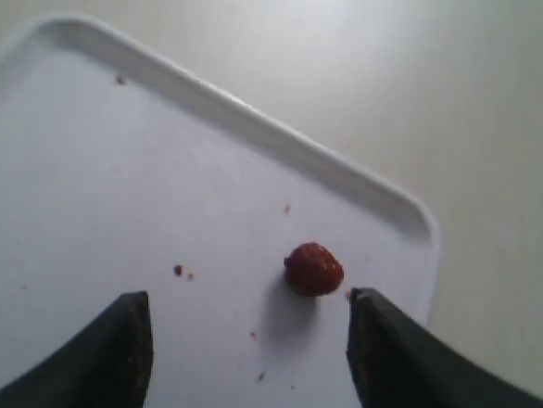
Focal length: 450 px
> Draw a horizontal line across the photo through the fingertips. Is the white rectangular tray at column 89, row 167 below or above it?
The white rectangular tray at column 89, row 167 appears above the fingertips in the photo.
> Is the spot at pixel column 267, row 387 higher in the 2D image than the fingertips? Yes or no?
No.
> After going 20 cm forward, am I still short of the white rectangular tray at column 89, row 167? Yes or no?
no
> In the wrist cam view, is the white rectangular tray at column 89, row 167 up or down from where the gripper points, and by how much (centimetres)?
About 0.7 cm up.
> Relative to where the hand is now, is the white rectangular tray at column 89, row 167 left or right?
Left.
